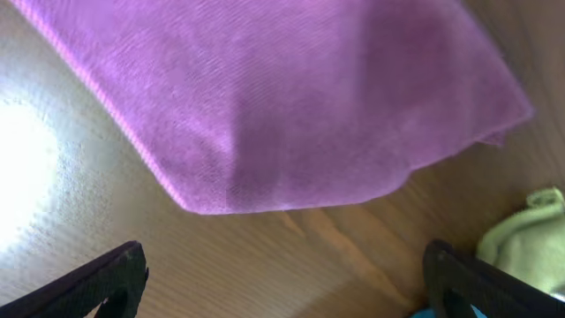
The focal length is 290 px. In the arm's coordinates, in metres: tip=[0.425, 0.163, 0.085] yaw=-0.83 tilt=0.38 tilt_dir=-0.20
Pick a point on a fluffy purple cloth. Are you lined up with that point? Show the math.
Fluffy purple cloth: pixel (283, 102)
Spot straight below the gripper: (235, 183)
Error right in the picture: about 0.032 m
Error up in the picture: about 0.051 m
Picture right, in the arm's axes = (cos(yaw), sin(yaw)) = (cos(-0.83), sin(-0.83)) = (0.675, -0.738)
Picture up, in the arm's axes = (-sin(yaw), cos(yaw)) = (0.738, 0.675)
Move = error right * picture right + error up * picture up = 0.032 * (0.675, -0.738) + 0.051 * (0.738, 0.675) = (0.059, 0.011) m
Target = tip + move = (0.425, 0.163) + (0.059, 0.011) = (0.484, 0.174) m
Length of the move = sqrt(0.059^2 + 0.011^2) = 0.060 m
Lined up (within 0.02 m)? 0.060 >= 0.02, so no
